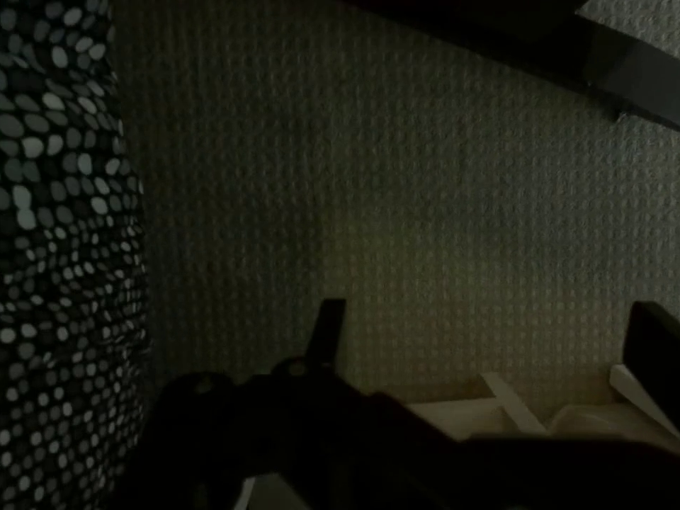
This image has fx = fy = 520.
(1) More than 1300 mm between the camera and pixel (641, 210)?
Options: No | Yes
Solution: No
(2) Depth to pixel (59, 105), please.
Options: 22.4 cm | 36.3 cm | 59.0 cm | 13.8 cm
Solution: 22.4 cm
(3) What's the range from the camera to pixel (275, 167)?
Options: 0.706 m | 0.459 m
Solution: 0.706 m
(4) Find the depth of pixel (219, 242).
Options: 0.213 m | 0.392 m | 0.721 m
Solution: 0.721 m
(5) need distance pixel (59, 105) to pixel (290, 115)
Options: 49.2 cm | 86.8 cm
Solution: 49.2 cm
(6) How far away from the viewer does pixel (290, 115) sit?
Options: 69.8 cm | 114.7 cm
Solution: 69.8 cm
